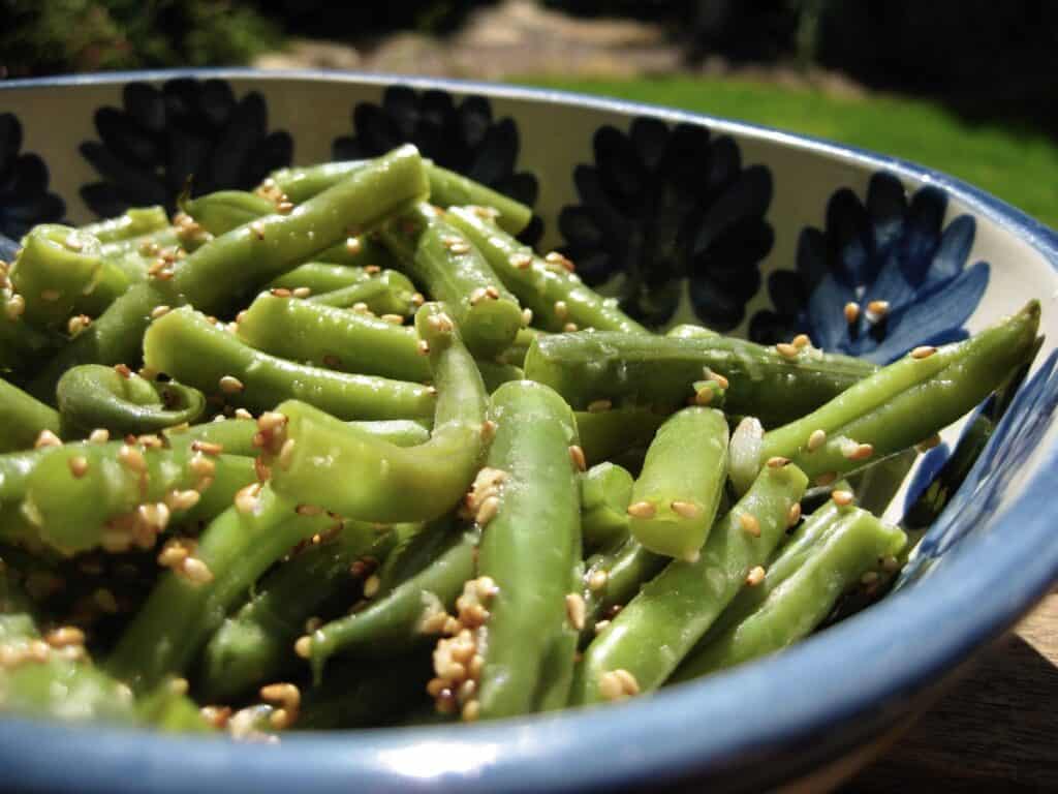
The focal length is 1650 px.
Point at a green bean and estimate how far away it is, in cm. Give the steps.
Position in the image: (243, 261)
Edge pixels: (30, 391), (421, 165)
Apparent size = sqrt((421 - 30)^2 + (391 - 165)^2) = 452 px
Actual size ≈ 6.5 cm
Depth = focal length * actual size / apparent size = 1650 * 6.5 / 452 = 23.7 cm
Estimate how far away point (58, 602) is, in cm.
19.5
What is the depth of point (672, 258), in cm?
28.1
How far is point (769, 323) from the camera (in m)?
0.272
